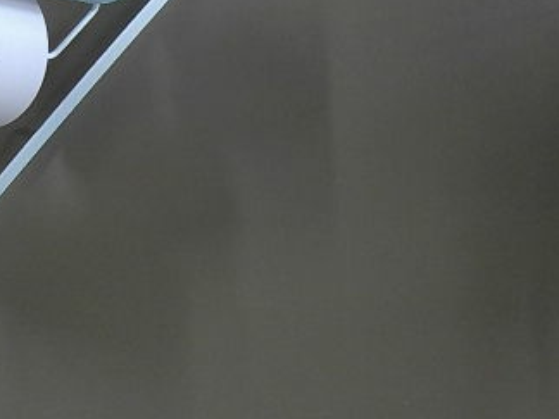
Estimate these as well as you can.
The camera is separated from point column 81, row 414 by 44 cm.
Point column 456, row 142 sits 43 cm from the camera.
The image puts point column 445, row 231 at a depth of 42 cm.
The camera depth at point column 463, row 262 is 42 cm.
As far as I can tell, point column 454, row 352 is 42 cm from the camera.
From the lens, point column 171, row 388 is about 43 cm away.
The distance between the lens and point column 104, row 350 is 44 cm.
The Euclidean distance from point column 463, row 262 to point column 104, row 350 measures 20 cm.
